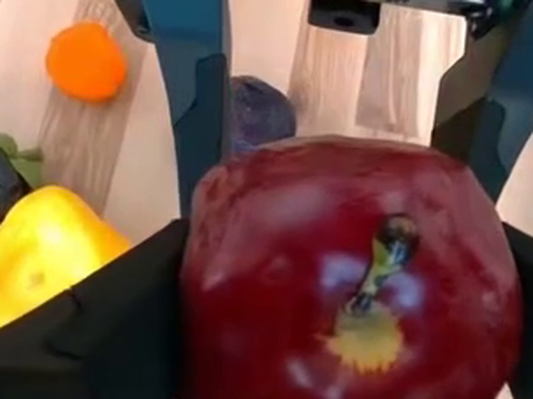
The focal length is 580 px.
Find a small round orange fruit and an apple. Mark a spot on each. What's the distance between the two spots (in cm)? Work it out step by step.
Small round orange fruit: pixel (85, 62), depth ≈ 29.8 cm
Apple: pixel (350, 292), depth ≈ 7.4 cm
Offset in the image plane ≈ 12.8 cm
Depth offset = 29.8 − 7.4 = 22.4 cm
Distance = √(offset in the image plane² + depth offset²) = √(12.8² + 22.4²) = 25.8 cm
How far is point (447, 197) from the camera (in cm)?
8.3
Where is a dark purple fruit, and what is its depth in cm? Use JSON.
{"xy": [261, 106], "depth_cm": 29.6}
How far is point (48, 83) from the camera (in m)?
0.32
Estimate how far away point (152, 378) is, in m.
0.08
